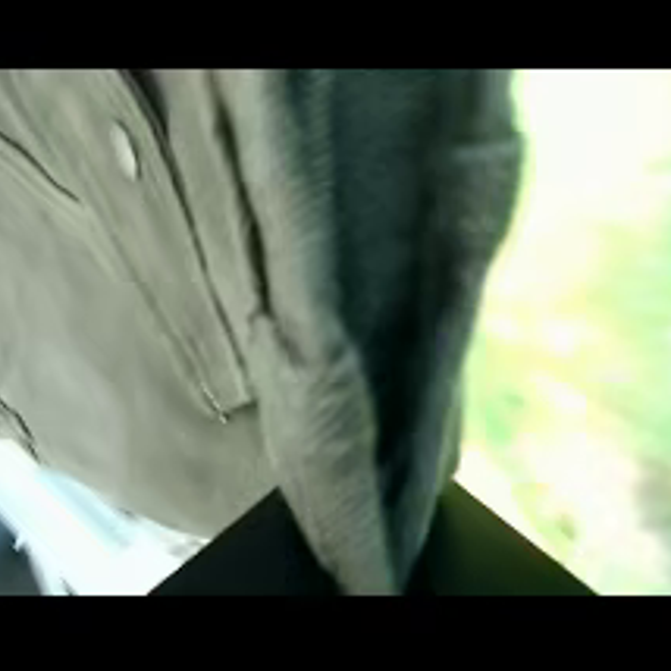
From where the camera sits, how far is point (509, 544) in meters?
0.113

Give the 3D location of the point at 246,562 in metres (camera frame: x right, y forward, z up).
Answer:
(-0.013, 0.105, -0.034)

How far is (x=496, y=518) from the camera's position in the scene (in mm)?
123

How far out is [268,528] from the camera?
0.385ft

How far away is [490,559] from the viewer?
108 millimetres

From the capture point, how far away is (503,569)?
105 mm

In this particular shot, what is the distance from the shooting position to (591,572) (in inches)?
8.20

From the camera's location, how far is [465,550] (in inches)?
4.36

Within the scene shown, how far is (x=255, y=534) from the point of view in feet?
0.375

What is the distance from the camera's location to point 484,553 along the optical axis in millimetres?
110
